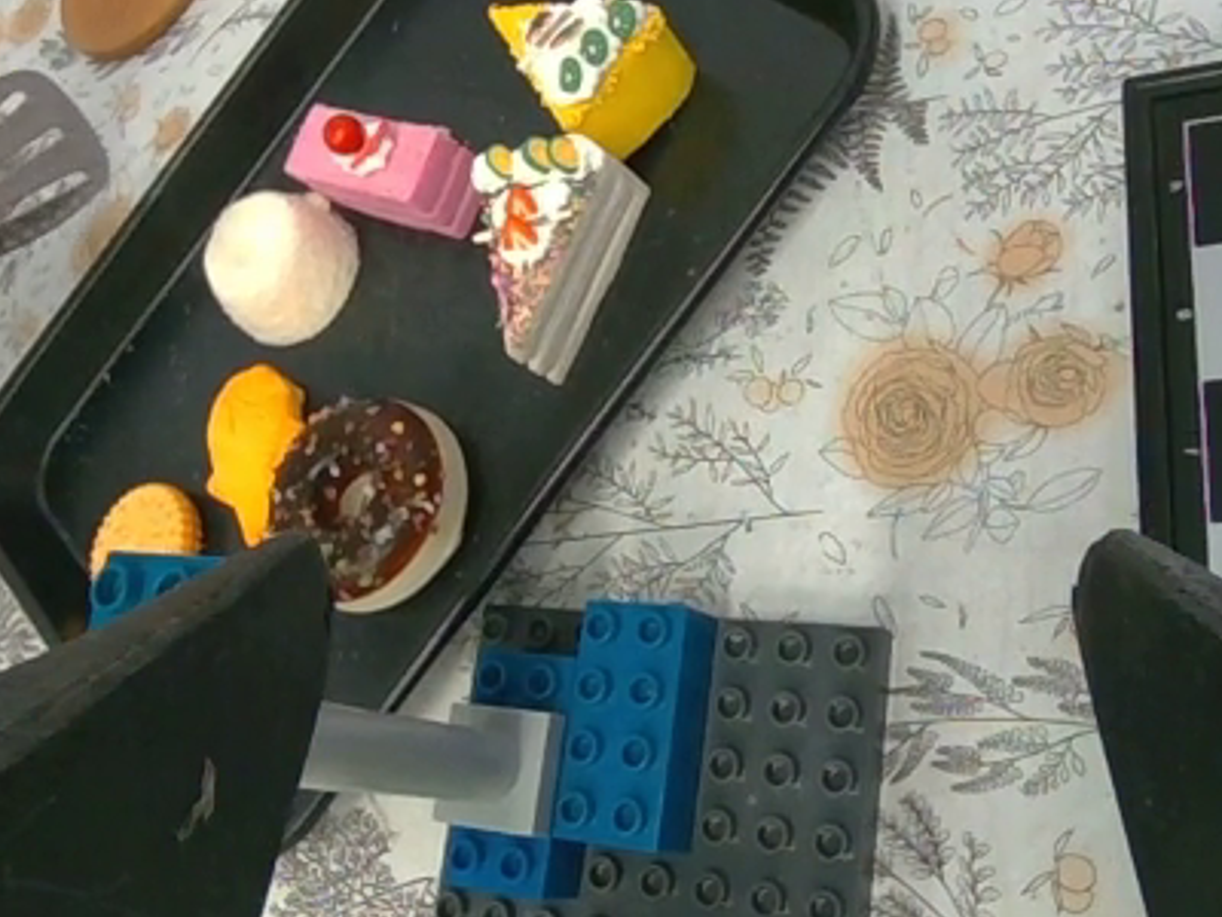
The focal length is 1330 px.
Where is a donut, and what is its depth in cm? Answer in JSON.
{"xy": [368, 478], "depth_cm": 41.8}
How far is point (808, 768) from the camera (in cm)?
34.5
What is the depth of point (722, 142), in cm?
42.8
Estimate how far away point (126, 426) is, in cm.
51.0
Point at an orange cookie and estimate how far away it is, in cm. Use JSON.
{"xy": [261, 398], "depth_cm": 46.2}
